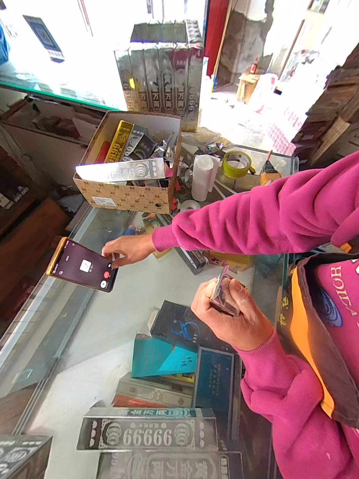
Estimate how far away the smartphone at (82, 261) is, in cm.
37.8
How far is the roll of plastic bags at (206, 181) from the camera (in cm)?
51.6
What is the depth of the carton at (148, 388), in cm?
50.2
